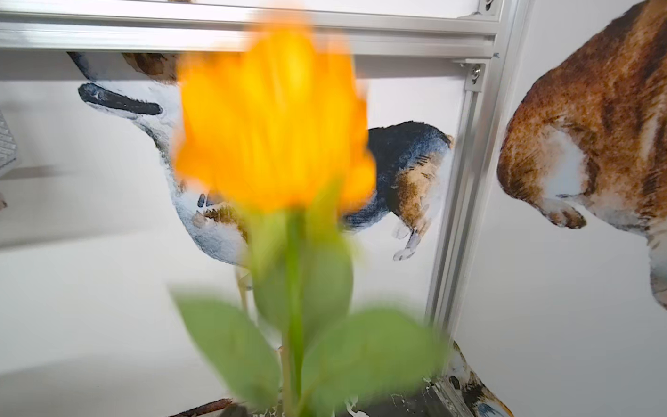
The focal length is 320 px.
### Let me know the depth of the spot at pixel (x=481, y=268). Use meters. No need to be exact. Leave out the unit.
0.41

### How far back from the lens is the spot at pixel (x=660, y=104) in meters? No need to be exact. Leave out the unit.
0.23

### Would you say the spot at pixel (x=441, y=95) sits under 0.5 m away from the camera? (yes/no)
Yes.

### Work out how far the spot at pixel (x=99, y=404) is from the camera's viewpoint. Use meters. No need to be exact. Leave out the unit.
0.38

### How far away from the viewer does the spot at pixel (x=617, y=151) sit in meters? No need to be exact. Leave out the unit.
0.26

